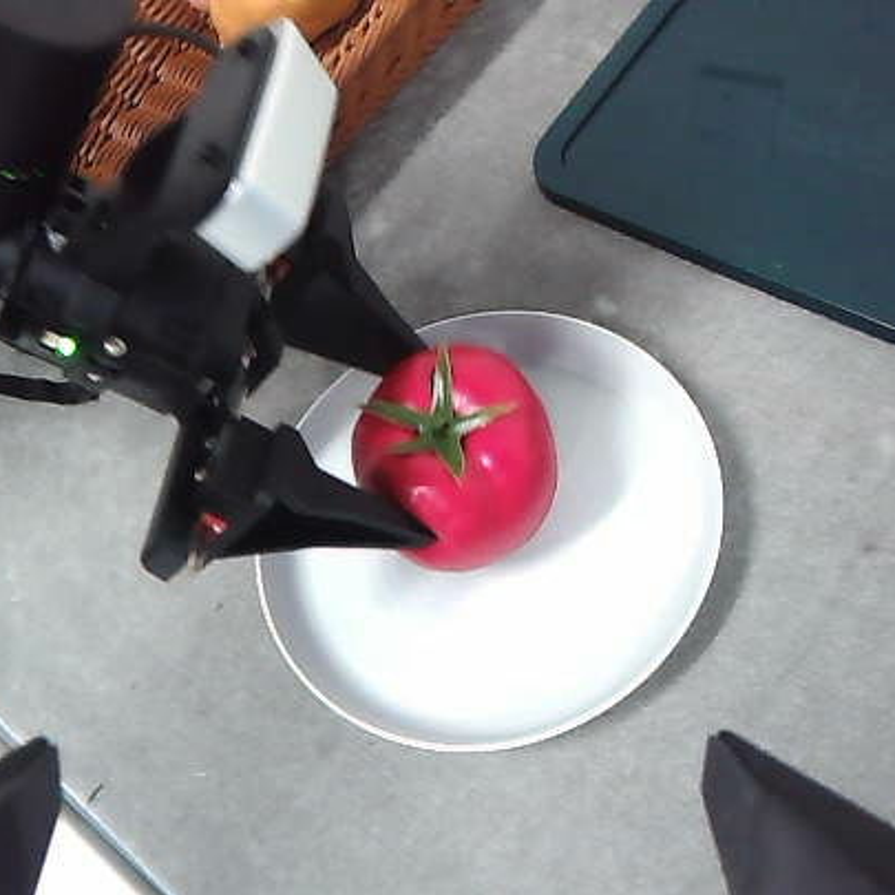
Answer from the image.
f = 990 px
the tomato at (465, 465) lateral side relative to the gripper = Right
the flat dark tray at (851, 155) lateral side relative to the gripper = Right
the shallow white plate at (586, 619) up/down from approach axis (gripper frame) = 9.4 centimetres down
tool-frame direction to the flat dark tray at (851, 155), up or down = Up
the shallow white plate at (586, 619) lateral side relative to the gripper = Right
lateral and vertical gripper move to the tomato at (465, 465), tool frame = 2.7 centimetres right, 2.9 centimetres down
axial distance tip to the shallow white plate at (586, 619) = 22.8 centimetres
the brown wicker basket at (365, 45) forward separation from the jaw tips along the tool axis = 38.2 centimetres
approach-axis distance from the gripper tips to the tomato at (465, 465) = 21.5 centimetres
